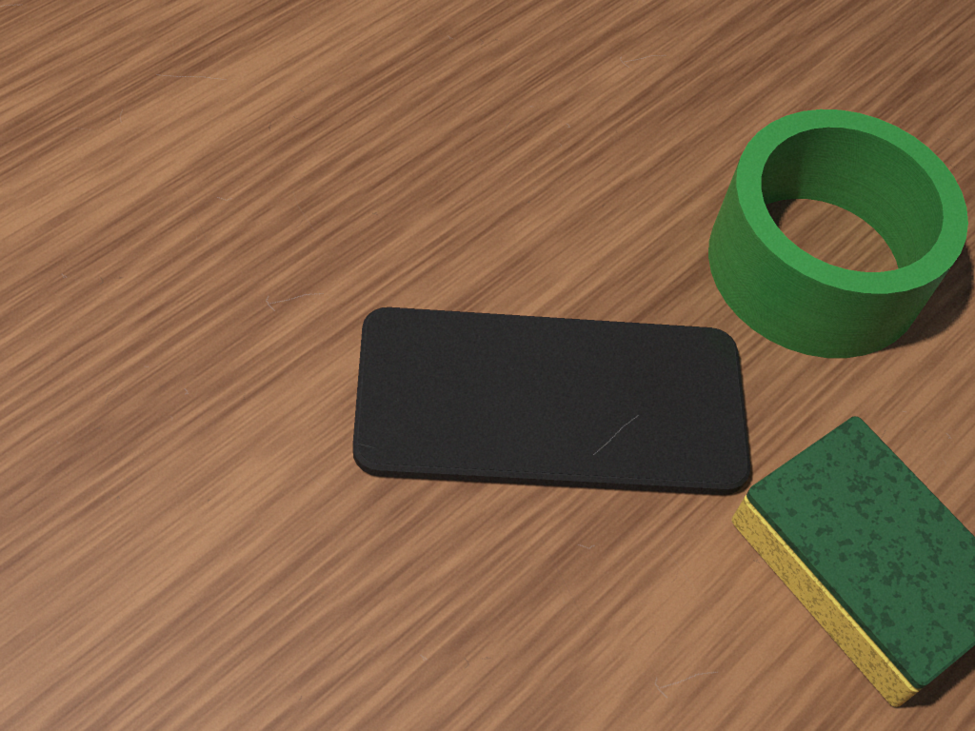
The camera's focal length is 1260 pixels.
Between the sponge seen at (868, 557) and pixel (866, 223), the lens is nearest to the sponge seen at (868, 557).
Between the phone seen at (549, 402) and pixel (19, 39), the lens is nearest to the phone seen at (549, 402).
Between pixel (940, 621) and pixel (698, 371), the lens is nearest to pixel (940, 621).
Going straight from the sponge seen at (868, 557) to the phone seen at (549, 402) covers 5.2 inches.
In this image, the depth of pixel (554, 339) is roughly 20.2 inches.
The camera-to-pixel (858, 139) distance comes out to 21.3 inches.
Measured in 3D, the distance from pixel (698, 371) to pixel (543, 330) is 2.6 inches.
